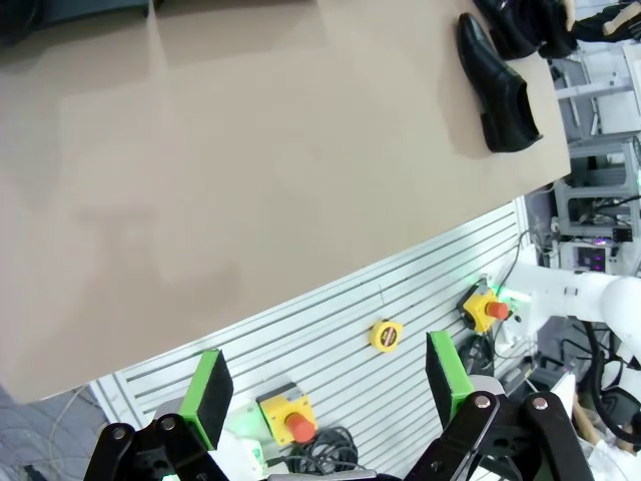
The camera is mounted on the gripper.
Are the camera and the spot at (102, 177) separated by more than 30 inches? No.
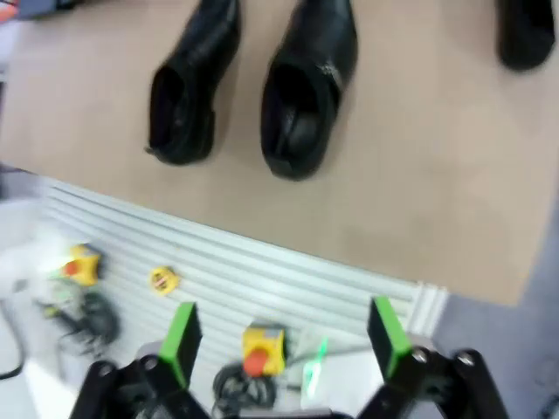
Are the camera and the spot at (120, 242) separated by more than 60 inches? No.
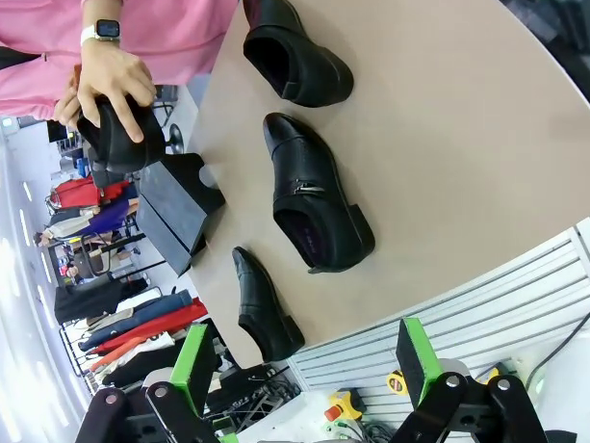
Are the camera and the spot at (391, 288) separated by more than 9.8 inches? Yes.
